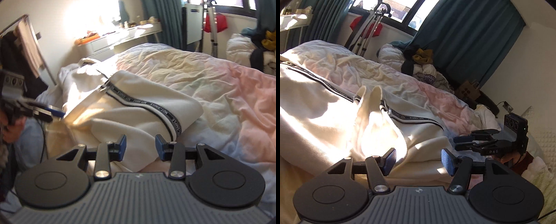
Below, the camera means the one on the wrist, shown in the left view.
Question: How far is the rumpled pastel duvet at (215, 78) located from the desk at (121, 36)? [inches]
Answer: ~54.3 inches

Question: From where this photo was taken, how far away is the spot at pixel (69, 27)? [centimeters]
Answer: ~133.5 centimeters

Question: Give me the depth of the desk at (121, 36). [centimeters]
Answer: ~140.1 centimeters

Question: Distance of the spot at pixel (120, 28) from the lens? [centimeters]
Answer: ~161.3 centimeters

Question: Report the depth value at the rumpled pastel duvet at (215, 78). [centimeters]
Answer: ~35.0 centimeters

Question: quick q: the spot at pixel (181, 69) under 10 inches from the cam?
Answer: no

